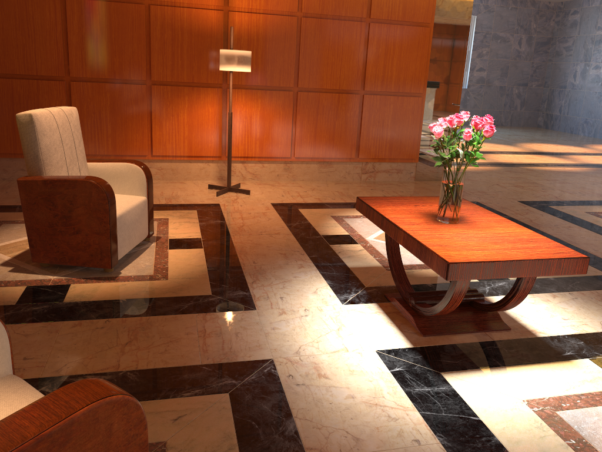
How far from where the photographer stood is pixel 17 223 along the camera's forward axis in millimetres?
4114

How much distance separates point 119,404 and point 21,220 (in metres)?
3.57

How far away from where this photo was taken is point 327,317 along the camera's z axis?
2.83 metres

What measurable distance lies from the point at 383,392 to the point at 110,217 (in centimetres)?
191

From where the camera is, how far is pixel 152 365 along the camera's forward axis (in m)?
2.30

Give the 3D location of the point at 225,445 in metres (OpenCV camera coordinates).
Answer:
(-0.27, 0.85, 1.84)

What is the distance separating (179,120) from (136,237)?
2.44m

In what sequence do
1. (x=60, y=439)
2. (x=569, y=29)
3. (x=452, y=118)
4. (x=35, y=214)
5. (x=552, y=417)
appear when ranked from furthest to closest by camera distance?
(x=569, y=29), (x=35, y=214), (x=452, y=118), (x=552, y=417), (x=60, y=439)

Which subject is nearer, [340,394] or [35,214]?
[340,394]

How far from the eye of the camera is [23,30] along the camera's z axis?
5.12 meters

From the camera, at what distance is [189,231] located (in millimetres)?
4146

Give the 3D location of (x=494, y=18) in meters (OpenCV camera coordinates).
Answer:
(5.27, -5.08, 14.21)

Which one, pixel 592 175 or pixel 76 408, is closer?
pixel 76 408

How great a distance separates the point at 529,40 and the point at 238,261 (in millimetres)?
13934

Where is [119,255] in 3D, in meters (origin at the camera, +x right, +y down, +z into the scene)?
(-1.16, 0.32, 3.32)

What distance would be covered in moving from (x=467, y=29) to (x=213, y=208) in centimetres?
379

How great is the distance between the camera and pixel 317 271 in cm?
348

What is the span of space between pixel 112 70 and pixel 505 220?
4233 millimetres

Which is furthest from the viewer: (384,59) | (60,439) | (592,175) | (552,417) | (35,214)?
(592,175)

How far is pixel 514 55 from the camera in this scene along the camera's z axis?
14.6 metres

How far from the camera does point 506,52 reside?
47.8 feet

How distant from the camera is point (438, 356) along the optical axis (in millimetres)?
2498

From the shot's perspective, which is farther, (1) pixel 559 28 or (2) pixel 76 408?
(1) pixel 559 28
